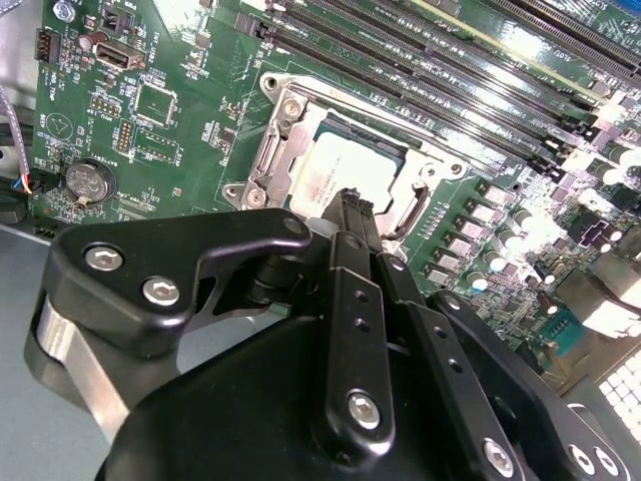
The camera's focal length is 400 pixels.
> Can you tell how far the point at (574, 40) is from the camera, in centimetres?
15.7
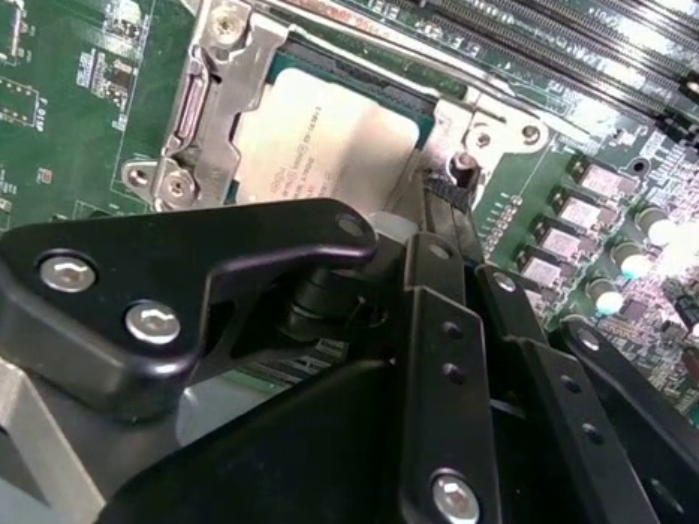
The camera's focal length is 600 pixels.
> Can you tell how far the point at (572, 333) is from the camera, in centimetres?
11.7
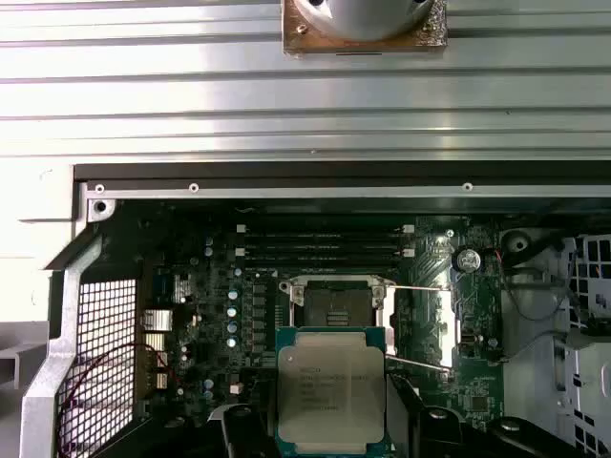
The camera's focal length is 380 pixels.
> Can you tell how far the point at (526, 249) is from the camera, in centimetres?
34.4
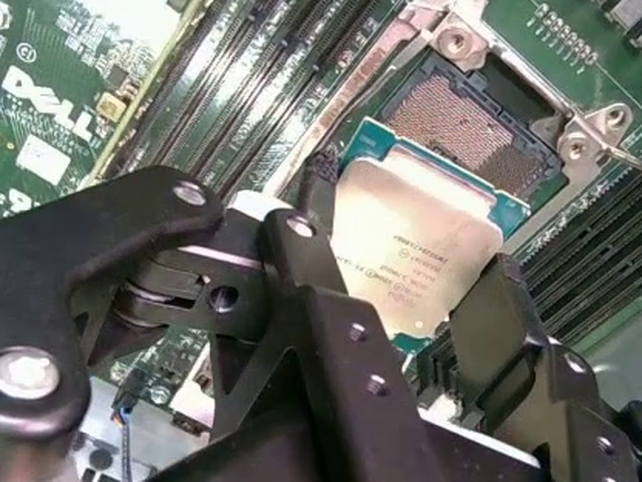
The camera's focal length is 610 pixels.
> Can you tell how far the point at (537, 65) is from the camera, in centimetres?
16.4
